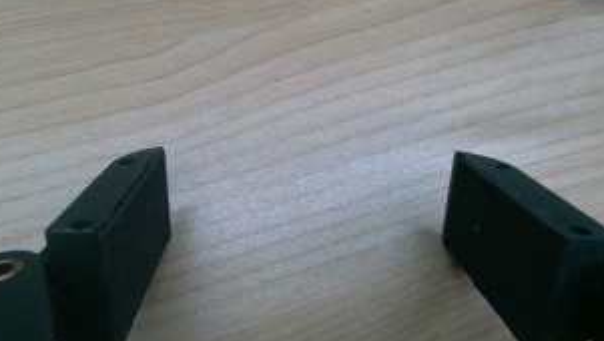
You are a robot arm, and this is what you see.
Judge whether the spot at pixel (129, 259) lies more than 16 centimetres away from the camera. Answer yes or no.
no
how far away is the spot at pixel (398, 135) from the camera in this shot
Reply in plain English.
That's 12.6 centimetres.
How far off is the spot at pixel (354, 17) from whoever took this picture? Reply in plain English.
14.5 centimetres or so.
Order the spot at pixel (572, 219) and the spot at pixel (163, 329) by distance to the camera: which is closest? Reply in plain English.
The spot at pixel (572, 219), it seems.
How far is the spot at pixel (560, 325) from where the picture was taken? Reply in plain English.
The spot at pixel (560, 325) sits about 6.7 centimetres away.
